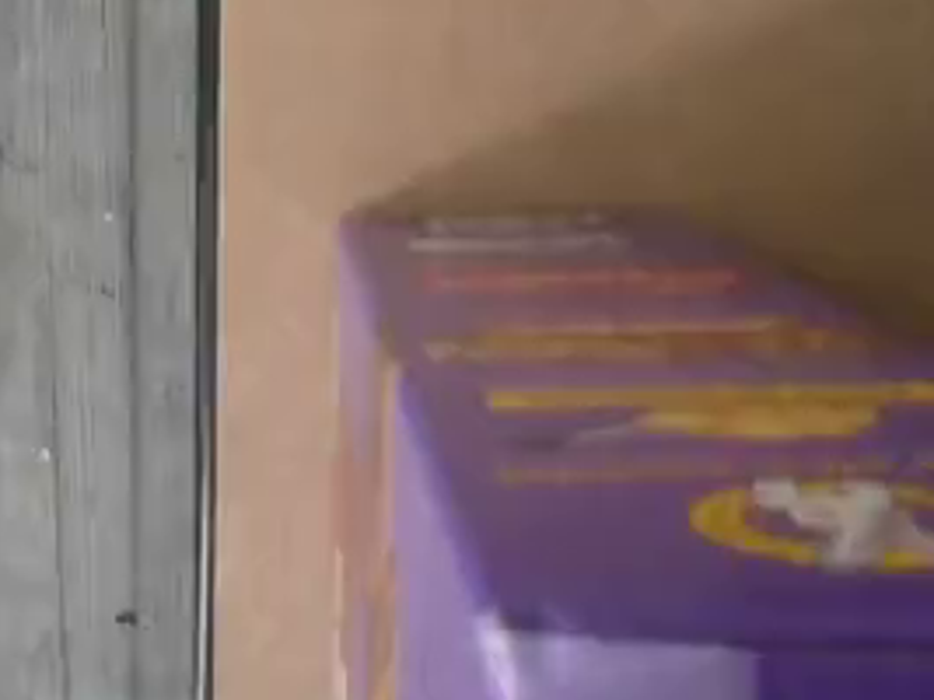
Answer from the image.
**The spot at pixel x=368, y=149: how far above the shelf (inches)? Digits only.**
0.0

